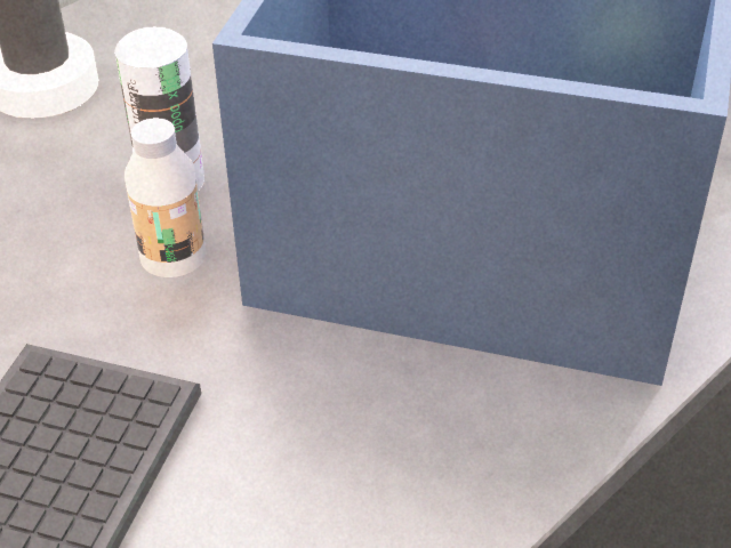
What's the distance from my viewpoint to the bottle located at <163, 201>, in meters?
0.83m
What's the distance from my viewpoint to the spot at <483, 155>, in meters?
0.70m
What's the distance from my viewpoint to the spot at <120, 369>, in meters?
0.79m
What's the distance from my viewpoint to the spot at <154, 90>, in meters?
0.86m
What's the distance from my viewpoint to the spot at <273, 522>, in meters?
0.71m
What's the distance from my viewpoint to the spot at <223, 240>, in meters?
0.90m
